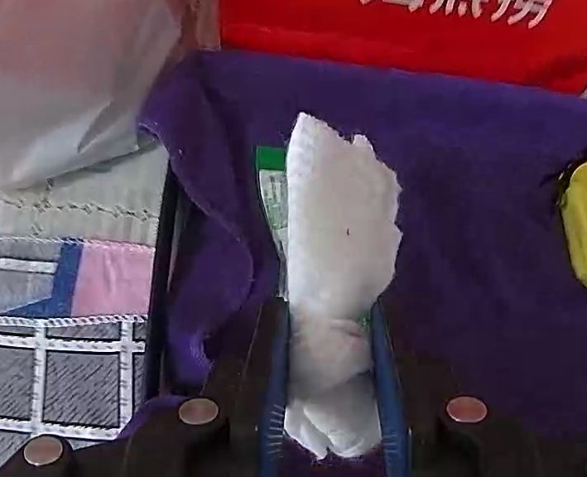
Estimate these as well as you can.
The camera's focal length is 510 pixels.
### From the camera, how far is the white tissue?
That's 12.4cm.

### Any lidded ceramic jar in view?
No

### What's the camera depth reading for the surface at <45, 129>?
It's 20.3cm away.

